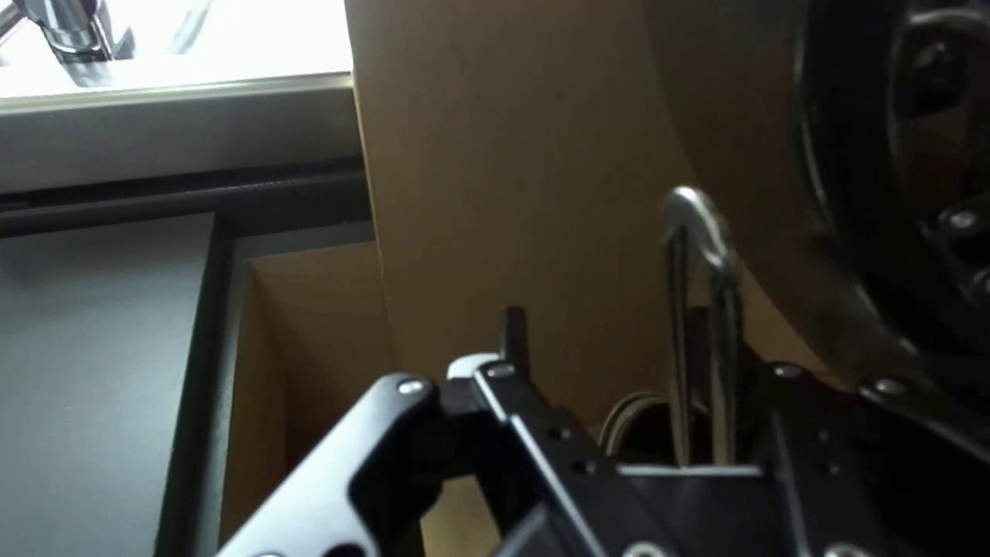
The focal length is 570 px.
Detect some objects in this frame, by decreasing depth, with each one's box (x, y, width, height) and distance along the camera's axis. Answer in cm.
1. wooden drawer: [220, 241, 598, 316], 32.7 cm
2. chrome faucet: [13, 0, 121, 63], 27.0 cm
3. gray cabinet door: [0, 214, 213, 343], 22.9 cm

